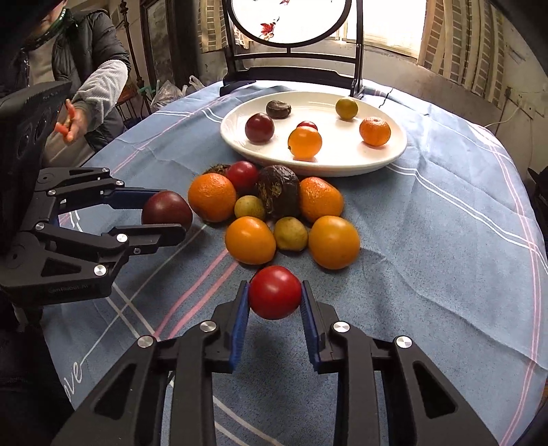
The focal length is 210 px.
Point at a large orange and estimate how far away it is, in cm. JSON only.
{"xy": [212, 194], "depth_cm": 16.6}
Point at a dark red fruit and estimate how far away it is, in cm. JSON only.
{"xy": [166, 206], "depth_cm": 13.5}
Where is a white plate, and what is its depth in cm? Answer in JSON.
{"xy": [345, 155], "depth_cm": 23.5}
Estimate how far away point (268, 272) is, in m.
0.11
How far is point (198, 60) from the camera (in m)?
1.15
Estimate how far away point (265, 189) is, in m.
0.17
